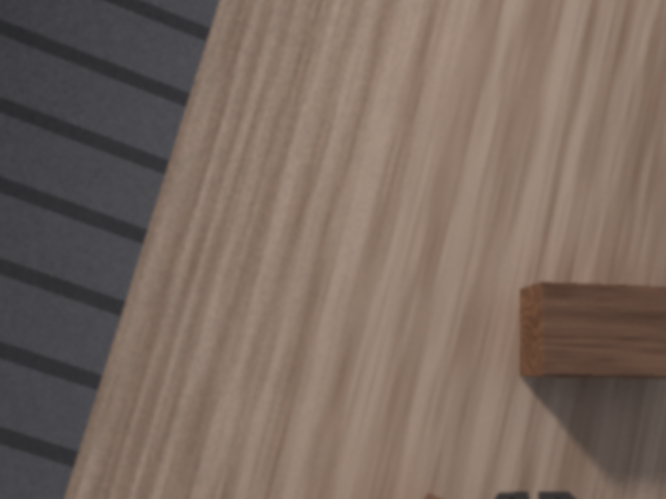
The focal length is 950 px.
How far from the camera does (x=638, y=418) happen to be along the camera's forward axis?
319mm

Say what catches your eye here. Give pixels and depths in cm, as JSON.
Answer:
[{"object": "block", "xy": [606, 331], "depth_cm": 29.8}]

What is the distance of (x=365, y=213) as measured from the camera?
317 millimetres

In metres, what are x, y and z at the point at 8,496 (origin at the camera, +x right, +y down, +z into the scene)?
(-0.095, 0.073, 0.290)

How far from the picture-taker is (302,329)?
30.8 centimetres

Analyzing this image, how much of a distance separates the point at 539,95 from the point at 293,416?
14.1 cm

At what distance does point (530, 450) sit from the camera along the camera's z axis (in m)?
0.312

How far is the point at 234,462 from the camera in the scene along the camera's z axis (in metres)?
0.299

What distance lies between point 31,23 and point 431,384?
0.173 m

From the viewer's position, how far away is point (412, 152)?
1.057ft

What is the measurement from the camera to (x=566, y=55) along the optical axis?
0.335 metres

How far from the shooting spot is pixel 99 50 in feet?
1.029

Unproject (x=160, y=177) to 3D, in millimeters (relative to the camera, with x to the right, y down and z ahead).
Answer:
(-55, -23, 310)
